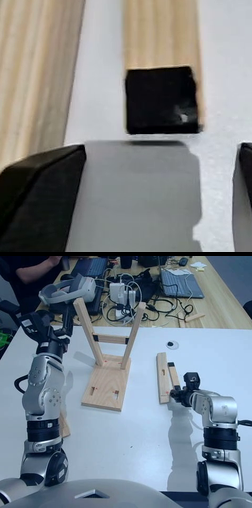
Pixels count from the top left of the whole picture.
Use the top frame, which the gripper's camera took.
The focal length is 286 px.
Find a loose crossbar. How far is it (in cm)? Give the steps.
Position in the image: (159, 5)
Edge pixels: (123, 13), (196, 10)
Apparent size = √((196 - 123)² + (13 - 10)²) = 73 px
Actual size ≈ 2.4 cm
Depth = focal length · actual size / apparent size = 286 · 2.4 / 73 = 9.4 cm
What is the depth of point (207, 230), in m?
0.09
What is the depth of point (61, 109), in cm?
9.4
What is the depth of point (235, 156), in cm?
9.4
